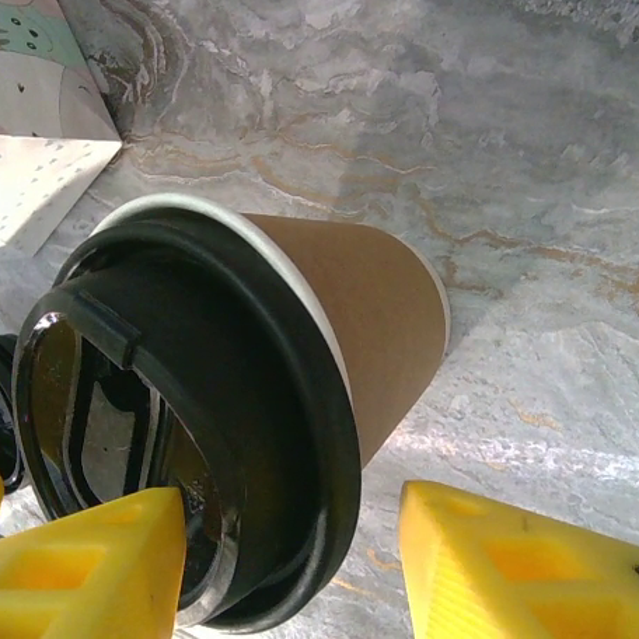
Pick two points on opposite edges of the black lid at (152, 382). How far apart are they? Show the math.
True size ≈ 7.1 cm
Endpoints: (46, 295), (349, 542)
Size in pixels = sqrt((349 - 46)^2 + (542 - 295)^2) = 391 px
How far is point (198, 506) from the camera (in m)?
0.09
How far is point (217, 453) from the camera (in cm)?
8.4
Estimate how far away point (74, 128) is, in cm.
23.3
